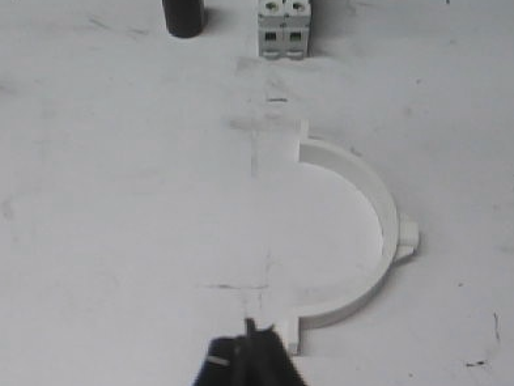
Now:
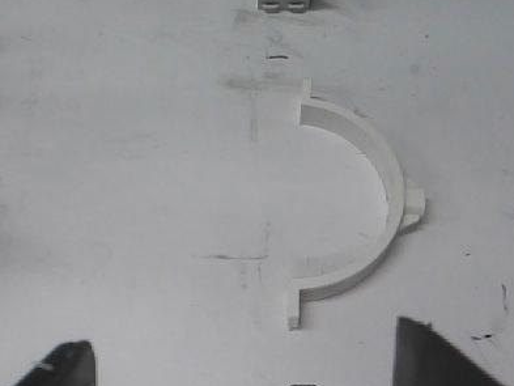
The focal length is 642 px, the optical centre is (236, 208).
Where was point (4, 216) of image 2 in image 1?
[15, 248]
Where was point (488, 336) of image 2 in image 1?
[481, 363]
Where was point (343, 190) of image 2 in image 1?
[340, 224]
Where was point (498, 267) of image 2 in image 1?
[490, 297]
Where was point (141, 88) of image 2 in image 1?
[148, 128]
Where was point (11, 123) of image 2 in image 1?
[24, 161]
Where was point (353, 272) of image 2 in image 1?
[350, 300]
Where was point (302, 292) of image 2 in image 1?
[301, 320]
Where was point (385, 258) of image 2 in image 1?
[381, 288]
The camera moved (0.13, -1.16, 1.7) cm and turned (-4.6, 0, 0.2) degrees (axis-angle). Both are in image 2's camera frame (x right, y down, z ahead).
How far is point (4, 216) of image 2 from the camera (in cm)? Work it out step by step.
Same point in image 1: (15, 248)
Lens distortion: small
With the camera's turn undone = (15, 248) rotated by (4.6, 0, -0.2) degrees = (15, 197)
Parallax in y = 197 - 216 = -19 px
Pixels from centre = 197 - 208 = -11 px
Depth = (focal length × move down - pixels from centre × move ahead) / parallax = (642 × (-1.16) - (-11) × 1.7) / (-19) = (-744.72 - (-18.7)) / (-19) = -726.02 / (-19) = 38.2 cm
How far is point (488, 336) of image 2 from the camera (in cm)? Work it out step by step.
Same point in image 1: (481, 363)
Lens distortion: small
With the camera's turn undone = (481, 363) rotated by (4.6, 0, -0.2) degrees = (478, 309)
Parallax in y = 309 - 336 = -27 px
Pixels from centre = 309 - 208 = 101 px
Depth = (focal length × move down - pixels from centre × move ahead) / parallax = (642 × (-1.16) - 101 × 1.7) / (-27) = (-744.72 - 171.7) / (-27) = -916.42 / (-27) = 33.9 cm
